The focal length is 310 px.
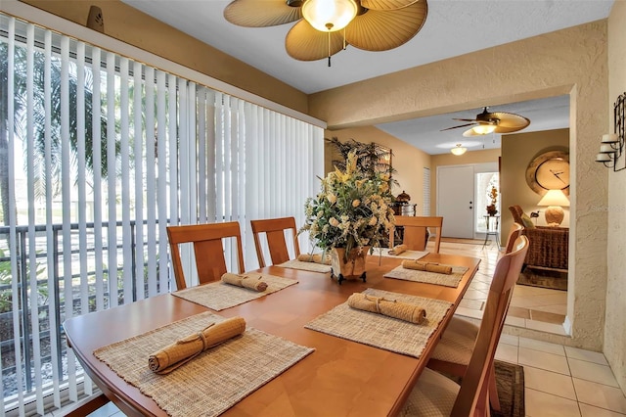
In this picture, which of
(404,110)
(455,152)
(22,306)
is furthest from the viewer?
(455,152)

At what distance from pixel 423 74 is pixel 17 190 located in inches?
134

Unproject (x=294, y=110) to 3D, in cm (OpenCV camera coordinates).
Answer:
(-22, -119, 371)

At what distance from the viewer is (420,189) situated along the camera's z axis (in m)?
8.09

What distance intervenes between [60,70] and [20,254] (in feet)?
3.54

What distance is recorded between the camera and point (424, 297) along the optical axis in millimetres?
1361

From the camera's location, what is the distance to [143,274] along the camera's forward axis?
7.16 ft

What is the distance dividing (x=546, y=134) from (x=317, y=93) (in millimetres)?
4803

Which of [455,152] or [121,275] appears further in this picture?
[455,152]

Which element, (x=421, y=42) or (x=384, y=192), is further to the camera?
(x=421, y=42)

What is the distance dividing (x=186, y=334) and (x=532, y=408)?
2009 millimetres

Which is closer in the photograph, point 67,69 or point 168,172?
point 67,69

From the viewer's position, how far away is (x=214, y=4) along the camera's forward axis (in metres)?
2.20

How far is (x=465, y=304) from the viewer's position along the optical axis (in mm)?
3377

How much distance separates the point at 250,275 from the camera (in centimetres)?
171

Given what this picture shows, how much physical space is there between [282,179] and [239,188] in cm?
64

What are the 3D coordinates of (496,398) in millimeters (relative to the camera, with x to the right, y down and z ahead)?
(1034, 1073, 1722)

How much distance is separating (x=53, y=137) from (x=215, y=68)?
153cm

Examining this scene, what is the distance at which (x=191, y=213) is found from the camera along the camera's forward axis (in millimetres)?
2510

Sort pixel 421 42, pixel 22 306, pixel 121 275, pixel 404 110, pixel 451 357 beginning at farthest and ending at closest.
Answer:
pixel 404 110, pixel 421 42, pixel 121 275, pixel 22 306, pixel 451 357

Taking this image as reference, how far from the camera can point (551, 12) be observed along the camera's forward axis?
2.28 meters

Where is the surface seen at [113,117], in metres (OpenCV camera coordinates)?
(-1.32, -0.60, 2.02)

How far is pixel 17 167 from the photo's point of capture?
1645 mm
